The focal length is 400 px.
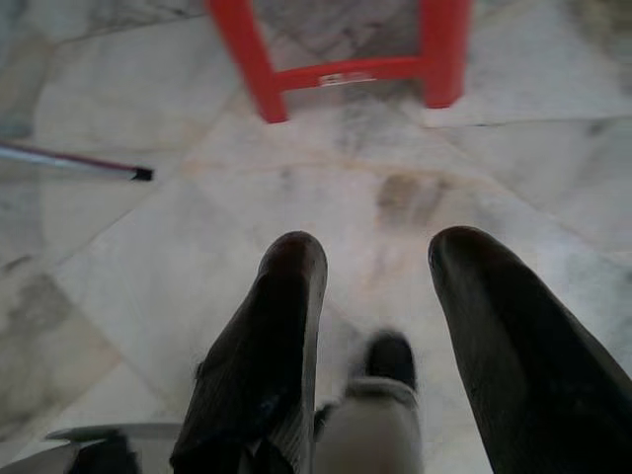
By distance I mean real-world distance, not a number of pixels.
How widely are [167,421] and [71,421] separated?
0.659ft

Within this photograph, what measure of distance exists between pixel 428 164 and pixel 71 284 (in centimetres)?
68.6

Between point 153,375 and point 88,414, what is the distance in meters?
0.15

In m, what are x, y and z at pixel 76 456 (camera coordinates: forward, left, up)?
(0.325, 0.199, -0.184)

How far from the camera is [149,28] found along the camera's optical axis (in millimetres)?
820

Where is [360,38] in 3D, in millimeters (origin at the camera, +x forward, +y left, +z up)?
(664, -72, 327)

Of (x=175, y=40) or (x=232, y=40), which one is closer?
(x=232, y=40)

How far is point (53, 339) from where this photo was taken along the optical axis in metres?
0.74

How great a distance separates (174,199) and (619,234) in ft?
2.34

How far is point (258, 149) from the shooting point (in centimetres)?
68.9

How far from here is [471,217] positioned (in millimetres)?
610

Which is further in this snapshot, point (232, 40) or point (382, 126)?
point (382, 126)

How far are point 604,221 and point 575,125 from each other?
5.84 inches

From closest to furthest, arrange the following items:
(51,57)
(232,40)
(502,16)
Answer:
(232,40), (502,16), (51,57)

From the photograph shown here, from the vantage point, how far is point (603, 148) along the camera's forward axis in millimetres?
584

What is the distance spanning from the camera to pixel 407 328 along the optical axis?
611mm

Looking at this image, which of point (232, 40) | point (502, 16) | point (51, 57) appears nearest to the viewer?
point (232, 40)

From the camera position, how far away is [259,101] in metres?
0.61

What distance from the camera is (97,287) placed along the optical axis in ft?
2.40

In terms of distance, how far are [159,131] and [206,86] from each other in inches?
4.99

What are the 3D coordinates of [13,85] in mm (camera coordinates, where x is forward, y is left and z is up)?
(860, 663, 321)

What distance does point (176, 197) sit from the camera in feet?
2.35

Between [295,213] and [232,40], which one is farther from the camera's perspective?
[295,213]
